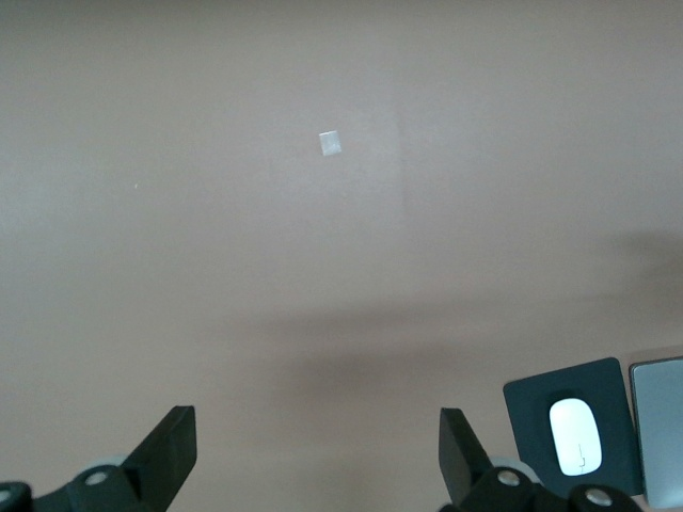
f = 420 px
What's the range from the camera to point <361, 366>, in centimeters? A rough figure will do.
58 cm.
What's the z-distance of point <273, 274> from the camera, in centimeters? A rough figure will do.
58 cm.
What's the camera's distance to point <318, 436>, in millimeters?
599 mm.
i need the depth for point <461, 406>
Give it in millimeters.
582 mm.
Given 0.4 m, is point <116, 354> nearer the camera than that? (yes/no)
No.
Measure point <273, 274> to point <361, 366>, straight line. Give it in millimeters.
179 mm.
